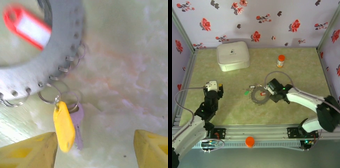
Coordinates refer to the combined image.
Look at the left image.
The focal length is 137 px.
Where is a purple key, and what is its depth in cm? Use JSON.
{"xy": [79, 129], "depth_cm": 14.9}
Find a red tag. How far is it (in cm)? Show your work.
Position in the image: (27, 26)
Edge pixels: (19, 36), (34, 14)
Apparent span = √((34 − 19)² + (36 − 14)²) = 27 px
Actual span ≈ 2.5 cm
Depth = focal length × actual span / apparent span = 137 × 2.5 / 27 = 12.7 cm
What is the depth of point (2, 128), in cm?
12.6
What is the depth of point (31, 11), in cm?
12.4
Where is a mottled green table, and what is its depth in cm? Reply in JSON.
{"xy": [148, 70], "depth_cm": 16.8}
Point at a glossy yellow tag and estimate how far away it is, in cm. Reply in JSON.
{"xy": [64, 126], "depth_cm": 11.7}
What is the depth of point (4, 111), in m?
0.12
